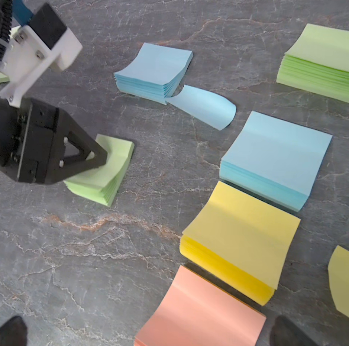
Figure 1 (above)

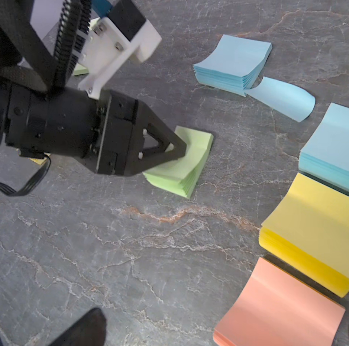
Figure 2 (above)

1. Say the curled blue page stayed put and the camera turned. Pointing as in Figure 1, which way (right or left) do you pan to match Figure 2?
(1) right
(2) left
(2) left
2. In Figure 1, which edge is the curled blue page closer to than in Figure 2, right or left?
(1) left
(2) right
(1) left
